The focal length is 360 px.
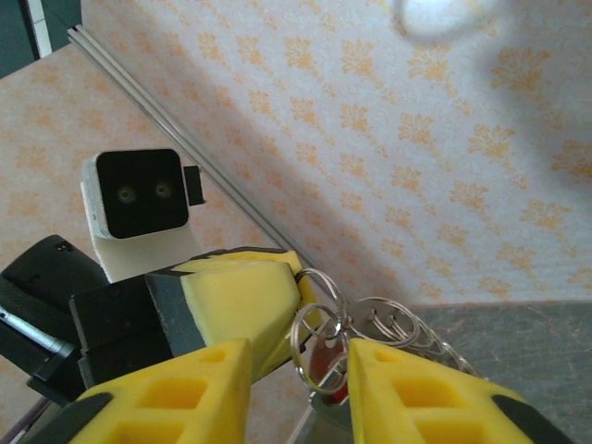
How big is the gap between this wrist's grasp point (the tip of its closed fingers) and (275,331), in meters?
0.025

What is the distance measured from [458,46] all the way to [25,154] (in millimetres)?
779

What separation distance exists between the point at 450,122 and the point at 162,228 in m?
0.393

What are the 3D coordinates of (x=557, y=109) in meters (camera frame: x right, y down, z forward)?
(0.267, -0.114, 0.371)

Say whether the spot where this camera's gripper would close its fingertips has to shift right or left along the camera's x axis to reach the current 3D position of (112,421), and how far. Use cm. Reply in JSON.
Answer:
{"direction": "left", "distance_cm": 3.0}

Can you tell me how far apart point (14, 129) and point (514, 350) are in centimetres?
96.8

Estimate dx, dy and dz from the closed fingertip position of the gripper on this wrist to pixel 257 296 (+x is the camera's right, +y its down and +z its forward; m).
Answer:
(-0.014, -0.010, 0.023)

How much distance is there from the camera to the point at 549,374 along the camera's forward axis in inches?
18.41

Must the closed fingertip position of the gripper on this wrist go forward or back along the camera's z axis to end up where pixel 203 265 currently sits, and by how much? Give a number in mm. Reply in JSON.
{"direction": "forward", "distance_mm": 49}

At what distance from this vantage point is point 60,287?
0.214 metres

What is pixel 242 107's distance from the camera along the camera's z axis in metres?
0.664

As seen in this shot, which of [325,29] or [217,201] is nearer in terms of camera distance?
[325,29]

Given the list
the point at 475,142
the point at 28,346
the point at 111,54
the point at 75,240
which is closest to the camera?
the point at 28,346

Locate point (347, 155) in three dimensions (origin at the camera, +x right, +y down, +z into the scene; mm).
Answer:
(79, -104, 598)

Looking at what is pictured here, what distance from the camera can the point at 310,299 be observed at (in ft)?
0.406

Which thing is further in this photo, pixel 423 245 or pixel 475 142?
pixel 423 245

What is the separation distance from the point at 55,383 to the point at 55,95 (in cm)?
74.8

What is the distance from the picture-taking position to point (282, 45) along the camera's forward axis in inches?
20.23

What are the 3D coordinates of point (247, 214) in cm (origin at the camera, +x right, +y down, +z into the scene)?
(-12.8, -1.2, 88.9)

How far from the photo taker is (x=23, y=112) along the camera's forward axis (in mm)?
716

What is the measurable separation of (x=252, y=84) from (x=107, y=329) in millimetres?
532

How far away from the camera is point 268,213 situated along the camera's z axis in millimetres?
889

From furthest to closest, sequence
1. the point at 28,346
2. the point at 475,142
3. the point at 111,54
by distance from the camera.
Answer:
the point at 111,54, the point at 475,142, the point at 28,346

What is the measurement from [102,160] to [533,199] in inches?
19.13

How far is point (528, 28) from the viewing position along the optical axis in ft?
1.108

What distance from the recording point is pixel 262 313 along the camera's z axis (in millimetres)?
115

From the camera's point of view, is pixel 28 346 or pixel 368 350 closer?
pixel 368 350
